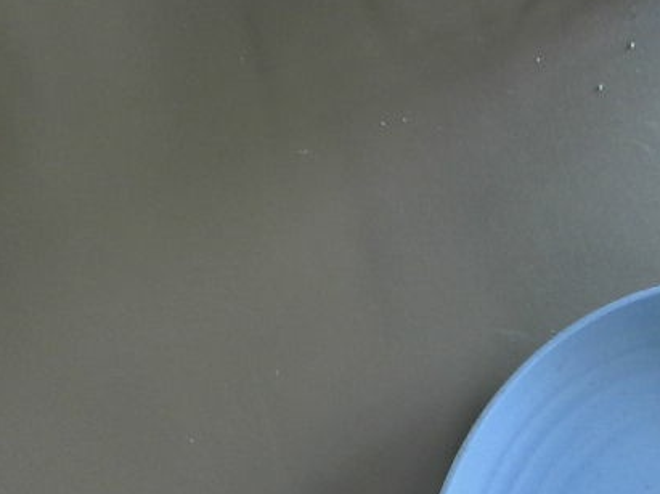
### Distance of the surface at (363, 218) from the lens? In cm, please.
27.3 cm

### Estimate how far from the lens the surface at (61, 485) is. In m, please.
0.248 m

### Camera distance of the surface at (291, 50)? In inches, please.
11.0 in

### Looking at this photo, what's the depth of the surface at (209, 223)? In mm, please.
267 mm

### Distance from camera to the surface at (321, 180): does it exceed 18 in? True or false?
false

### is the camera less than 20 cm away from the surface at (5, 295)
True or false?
false

